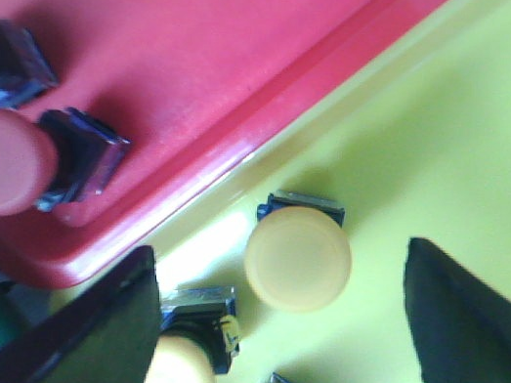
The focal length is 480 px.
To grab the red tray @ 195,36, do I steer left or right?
left
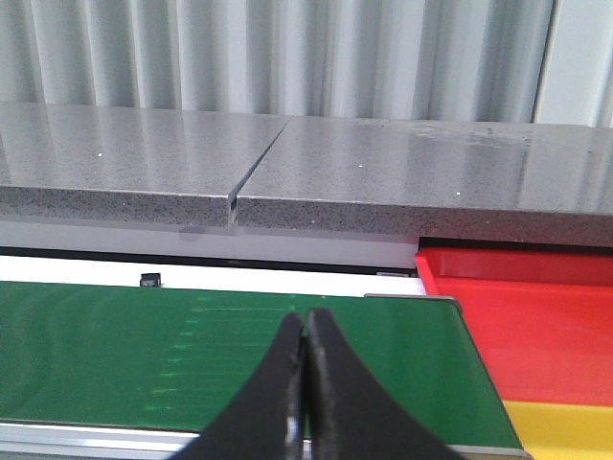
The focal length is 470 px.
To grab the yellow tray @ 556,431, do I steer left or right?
right
